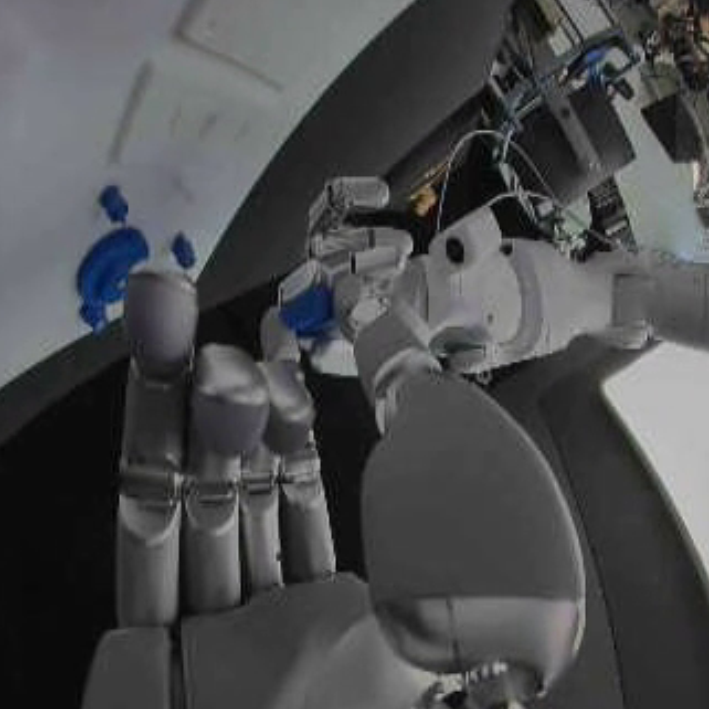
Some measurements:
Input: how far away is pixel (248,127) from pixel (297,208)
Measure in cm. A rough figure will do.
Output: about 26 centimetres
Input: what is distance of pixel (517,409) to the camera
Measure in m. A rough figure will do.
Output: about 2.34 metres
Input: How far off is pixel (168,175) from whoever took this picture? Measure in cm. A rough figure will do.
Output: about 17 centimetres
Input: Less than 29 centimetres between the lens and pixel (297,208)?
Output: no
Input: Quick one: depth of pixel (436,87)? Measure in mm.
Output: about 383 millimetres
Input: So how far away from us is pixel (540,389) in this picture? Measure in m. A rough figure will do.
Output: about 2.28 metres
